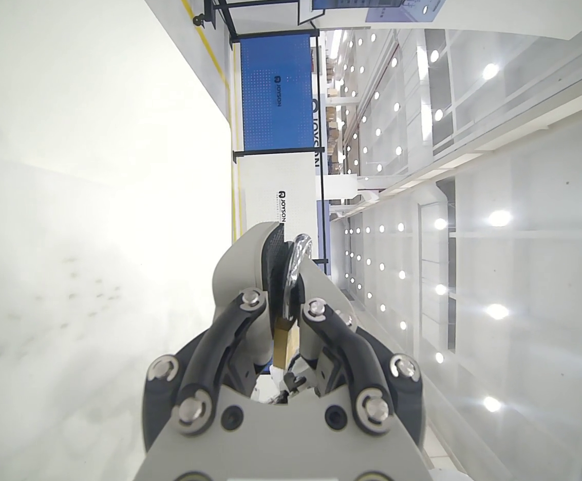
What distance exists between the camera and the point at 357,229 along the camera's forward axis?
10486 millimetres

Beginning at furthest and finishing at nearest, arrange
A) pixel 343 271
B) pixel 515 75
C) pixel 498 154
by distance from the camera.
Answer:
pixel 343 271 → pixel 498 154 → pixel 515 75

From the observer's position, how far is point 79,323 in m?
0.209

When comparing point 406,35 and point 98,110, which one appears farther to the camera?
point 406,35

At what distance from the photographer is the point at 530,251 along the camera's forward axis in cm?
475.7

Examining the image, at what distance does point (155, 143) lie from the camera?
33.4 cm

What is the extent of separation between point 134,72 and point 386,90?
10284 millimetres

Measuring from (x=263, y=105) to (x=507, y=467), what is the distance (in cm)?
893.3

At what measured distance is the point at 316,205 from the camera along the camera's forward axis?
329.3cm

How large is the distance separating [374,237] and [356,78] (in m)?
6.457

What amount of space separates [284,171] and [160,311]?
3162 mm

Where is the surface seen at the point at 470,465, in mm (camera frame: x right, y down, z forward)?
(4691, 5862, 5683)

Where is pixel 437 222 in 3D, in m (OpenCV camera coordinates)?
(4.380, -0.539, 7.244)

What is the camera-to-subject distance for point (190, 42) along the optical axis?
200.1 centimetres

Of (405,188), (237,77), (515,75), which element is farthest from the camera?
(405,188)

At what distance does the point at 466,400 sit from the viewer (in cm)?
614.4

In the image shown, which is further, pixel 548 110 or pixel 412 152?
pixel 412 152

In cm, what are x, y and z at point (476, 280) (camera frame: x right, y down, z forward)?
(474.9, 101.0, 607.5)

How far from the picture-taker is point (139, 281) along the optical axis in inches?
11.73

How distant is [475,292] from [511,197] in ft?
8.087

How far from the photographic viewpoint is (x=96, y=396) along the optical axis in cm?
22.4

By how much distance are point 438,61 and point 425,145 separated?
2.168m

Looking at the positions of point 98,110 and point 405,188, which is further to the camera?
point 405,188
